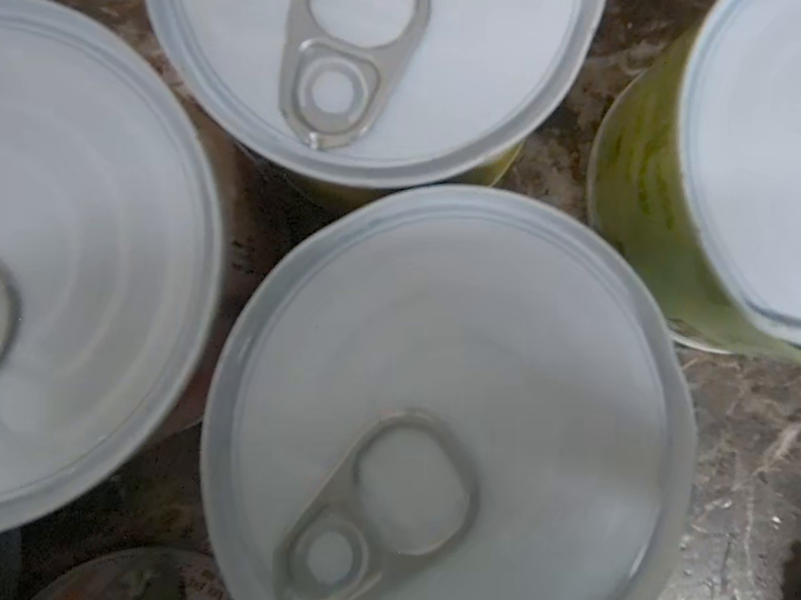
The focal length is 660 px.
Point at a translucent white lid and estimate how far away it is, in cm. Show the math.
Pixel: (461, 307)
Endpoints: (204, 457), (693, 457)
Span in the image = 693 - 204 = 489 px
True span: about 7.4 cm
Distance from the camera = focal length * true span / span in the image = 660 * 7.4 / 489 = 10.0 cm
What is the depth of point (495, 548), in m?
0.100
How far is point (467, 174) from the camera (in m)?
0.115
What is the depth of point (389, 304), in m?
0.101
